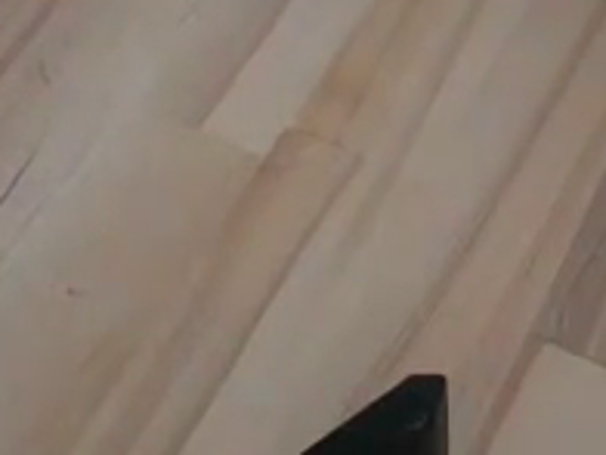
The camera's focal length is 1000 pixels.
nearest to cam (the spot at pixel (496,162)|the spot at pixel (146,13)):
spot at pixel (496,162)
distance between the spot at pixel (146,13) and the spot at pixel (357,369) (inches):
5.5
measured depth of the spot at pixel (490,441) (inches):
9.8
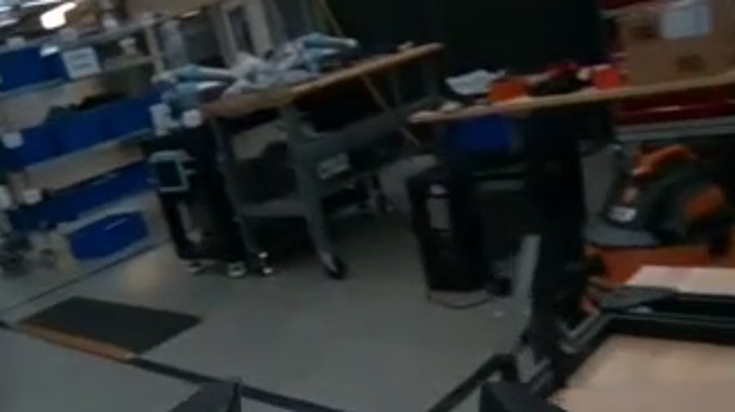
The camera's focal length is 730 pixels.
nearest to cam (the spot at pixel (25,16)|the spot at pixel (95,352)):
spot at pixel (95,352)
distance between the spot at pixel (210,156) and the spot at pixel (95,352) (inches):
51.0
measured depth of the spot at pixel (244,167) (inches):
163.6
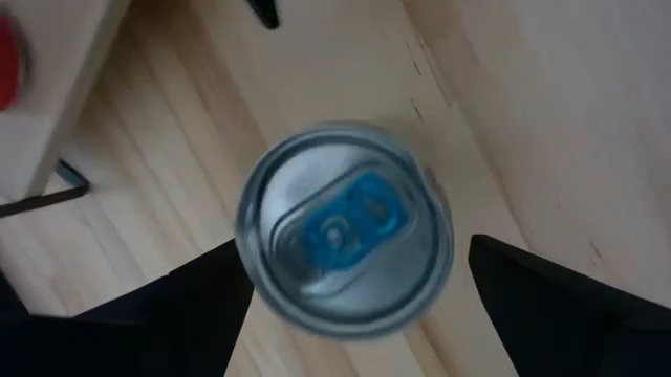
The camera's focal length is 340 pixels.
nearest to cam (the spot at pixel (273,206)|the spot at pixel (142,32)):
spot at pixel (273,206)
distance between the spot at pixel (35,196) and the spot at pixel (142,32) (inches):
5.0
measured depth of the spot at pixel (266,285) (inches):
3.2
